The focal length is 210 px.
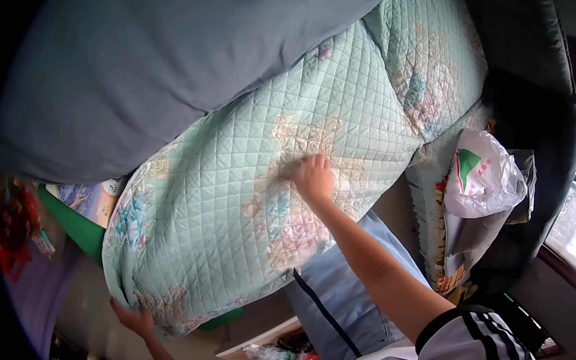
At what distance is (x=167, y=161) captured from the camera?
412mm

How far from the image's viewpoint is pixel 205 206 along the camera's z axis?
44.1 centimetres

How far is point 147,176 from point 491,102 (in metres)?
1.42

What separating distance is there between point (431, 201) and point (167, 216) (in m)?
1.00

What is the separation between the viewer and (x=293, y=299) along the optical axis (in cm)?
52.6

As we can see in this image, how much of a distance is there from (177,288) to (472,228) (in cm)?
129.0

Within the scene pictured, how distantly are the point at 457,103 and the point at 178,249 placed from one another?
1.03 metres

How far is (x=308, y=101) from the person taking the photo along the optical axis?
0.47m

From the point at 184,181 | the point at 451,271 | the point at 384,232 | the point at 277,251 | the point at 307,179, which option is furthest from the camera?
the point at 451,271

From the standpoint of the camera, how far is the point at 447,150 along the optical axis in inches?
26.85

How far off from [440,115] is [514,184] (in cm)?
50.9

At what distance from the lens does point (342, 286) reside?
493 millimetres

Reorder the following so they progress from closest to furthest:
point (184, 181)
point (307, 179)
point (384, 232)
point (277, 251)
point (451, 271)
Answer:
point (184, 181) < point (307, 179) < point (277, 251) < point (384, 232) < point (451, 271)

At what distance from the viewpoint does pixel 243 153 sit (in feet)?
1.45

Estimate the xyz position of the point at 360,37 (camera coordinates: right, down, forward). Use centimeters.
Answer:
(17.8, -38.3, 45.3)

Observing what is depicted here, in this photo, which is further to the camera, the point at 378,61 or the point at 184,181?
the point at 378,61

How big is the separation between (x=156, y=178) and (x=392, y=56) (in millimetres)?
699

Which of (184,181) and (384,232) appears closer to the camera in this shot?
(184,181)

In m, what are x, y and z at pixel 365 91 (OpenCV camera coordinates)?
(0.197, -0.235, 0.501)

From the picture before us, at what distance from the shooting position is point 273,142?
47.1 cm

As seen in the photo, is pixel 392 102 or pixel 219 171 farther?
pixel 392 102

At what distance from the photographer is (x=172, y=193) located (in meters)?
0.42

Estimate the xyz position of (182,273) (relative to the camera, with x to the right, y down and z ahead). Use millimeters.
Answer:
(-274, 230, 456)
